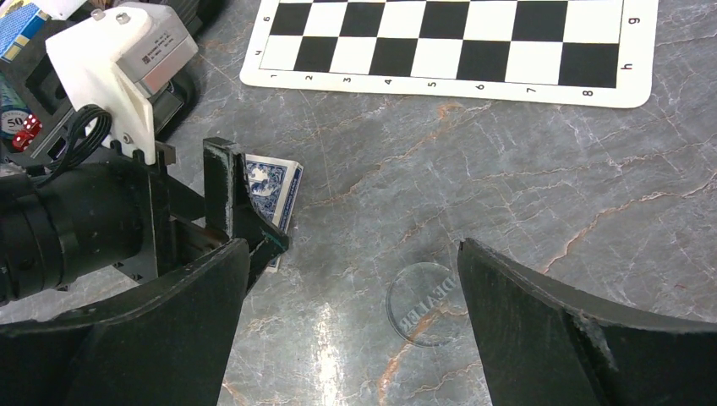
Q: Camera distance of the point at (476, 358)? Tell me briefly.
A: The depth is 24.0 cm.
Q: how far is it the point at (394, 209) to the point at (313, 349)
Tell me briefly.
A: I'd say 12.1 cm.
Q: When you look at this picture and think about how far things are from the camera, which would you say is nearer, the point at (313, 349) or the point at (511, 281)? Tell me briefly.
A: The point at (511, 281) is nearer the lens.
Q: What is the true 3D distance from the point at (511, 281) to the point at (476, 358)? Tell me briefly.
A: They're about 16.8 cm apart.
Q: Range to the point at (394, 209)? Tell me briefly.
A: Looks like 28.0 cm.
